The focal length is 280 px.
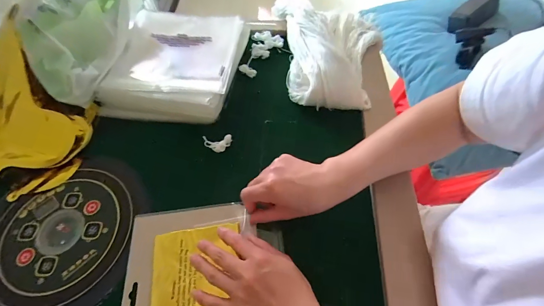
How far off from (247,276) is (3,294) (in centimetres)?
31.0

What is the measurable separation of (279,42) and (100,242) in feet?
1.506

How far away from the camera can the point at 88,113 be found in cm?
49.3

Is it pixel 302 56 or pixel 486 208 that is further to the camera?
pixel 302 56

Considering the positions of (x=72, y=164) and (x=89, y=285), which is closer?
(x=89, y=285)

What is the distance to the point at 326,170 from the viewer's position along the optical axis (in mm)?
337

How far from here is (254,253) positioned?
0.308 m

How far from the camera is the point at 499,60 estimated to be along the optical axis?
270 millimetres

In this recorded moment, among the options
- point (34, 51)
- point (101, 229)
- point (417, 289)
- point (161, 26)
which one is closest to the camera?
point (417, 289)

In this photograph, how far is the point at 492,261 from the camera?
22.5cm

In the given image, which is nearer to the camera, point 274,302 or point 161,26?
point 274,302

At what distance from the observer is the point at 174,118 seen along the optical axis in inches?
18.21

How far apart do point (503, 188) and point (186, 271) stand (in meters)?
0.345

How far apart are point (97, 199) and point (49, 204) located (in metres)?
0.067

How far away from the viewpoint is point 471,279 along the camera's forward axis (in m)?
0.246

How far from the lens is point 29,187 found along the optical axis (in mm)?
418

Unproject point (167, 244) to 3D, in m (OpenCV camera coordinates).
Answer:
(-0.132, 0.116, 0.354)

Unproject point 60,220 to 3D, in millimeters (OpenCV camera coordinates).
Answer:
(-299, 96, 394)

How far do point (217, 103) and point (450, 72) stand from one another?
0.574m

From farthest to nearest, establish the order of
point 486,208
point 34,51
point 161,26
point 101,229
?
1. point 161,26
2. point 34,51
3. point 101,229
4. point 486,208

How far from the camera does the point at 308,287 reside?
29.0 cm

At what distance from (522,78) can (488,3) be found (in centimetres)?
66.2

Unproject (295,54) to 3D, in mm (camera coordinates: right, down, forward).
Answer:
(42, -178, 503)
